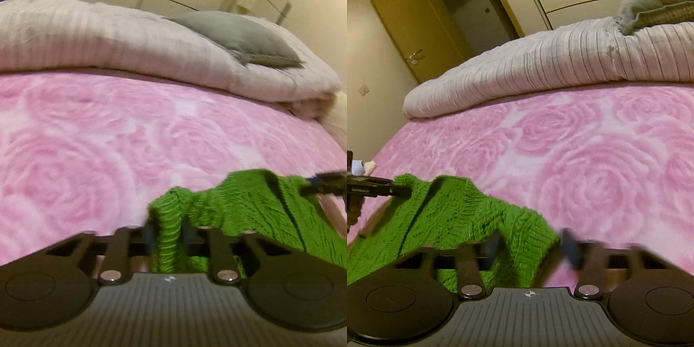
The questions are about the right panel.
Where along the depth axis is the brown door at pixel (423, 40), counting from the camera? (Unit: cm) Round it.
149cm
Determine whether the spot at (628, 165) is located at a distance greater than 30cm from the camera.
no
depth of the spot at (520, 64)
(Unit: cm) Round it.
37cm
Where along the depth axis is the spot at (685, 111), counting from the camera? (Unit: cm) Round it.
18cm
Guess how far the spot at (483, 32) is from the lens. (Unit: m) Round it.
2.51m
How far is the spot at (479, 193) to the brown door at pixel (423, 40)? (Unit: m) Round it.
2.09m
